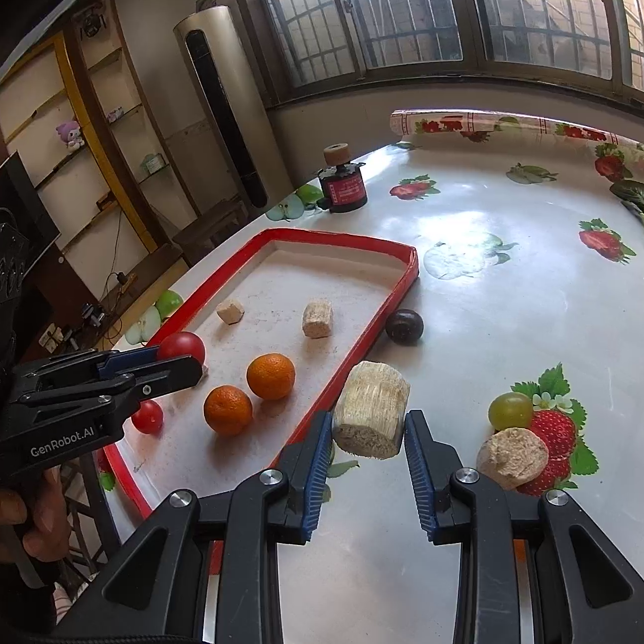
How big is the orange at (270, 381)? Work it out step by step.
Physical size ≈ 3.3 cm
Endpoints: (270, 353), (270, 399)
Apparent size = 399 - 353 = 46 px
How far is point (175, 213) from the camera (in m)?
1.633
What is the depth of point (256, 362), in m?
0.205
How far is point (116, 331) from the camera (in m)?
1.284
